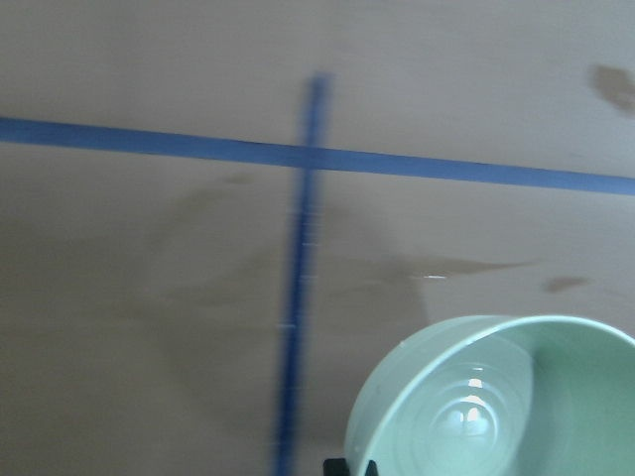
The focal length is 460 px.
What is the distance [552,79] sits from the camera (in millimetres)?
249

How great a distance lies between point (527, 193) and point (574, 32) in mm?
94

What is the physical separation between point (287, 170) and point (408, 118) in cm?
6.6

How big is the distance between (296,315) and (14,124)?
0.465 feet

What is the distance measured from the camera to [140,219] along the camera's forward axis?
0.20 metres

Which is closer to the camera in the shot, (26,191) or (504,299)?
(26,191)

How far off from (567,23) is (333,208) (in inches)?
6.59

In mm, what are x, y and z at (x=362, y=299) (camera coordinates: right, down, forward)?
(22, 29, 224)

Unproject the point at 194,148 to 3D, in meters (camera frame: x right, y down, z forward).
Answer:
(-0.054, -0.041, 0.202)

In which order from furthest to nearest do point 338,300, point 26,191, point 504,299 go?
point 504,299 > point 338,300 > point 26,191

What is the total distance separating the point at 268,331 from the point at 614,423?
0.482 feet

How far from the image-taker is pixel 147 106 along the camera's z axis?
0.646 feet

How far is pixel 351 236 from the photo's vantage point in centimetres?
22.2

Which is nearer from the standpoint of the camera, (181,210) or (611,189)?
(181,210)

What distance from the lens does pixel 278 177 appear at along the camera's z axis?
0.695ft

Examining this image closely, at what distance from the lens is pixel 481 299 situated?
0.792 feet

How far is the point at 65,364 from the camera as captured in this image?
7.54 inches

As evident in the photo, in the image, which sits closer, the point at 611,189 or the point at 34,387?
the point at 34,387

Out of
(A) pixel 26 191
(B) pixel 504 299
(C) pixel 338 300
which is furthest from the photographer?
(B) pixel 504 299

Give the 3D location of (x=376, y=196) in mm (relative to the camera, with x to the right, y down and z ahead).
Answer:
(28, -21, 224)

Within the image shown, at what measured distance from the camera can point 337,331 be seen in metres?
0.22

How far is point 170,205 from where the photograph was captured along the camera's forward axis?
0.20m

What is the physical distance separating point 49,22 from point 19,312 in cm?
11.9
